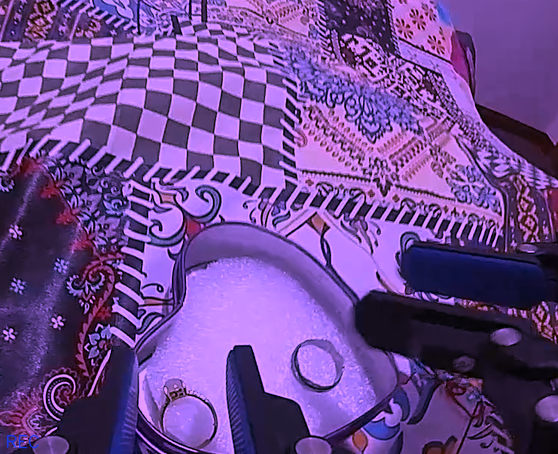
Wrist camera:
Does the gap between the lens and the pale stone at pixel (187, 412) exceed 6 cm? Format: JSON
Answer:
{"estimate": true}
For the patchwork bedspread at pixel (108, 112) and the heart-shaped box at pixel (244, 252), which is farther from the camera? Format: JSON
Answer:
{"estimate": "patchwork bedspread"}
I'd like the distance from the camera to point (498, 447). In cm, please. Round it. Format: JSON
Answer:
{"estimate_cm": 21}
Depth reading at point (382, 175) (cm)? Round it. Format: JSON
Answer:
{"estimate_cm": 28}
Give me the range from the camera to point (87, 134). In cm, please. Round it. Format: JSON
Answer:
{"estimate_cm": 21}
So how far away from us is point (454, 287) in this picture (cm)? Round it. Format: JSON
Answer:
{"estimate_cm": 17}
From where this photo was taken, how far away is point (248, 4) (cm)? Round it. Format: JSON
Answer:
{"estimate_cm": 54}
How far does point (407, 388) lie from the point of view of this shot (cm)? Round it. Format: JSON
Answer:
{"estimate_cm": 21}
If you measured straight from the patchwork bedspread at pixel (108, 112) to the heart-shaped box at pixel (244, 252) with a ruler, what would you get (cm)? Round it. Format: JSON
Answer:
{"estimate_cm": 10}
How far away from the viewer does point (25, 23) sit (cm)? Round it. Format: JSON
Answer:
{"estimate_cm": 36}
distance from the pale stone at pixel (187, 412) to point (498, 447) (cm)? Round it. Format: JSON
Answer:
{"estimate_cm": 17}
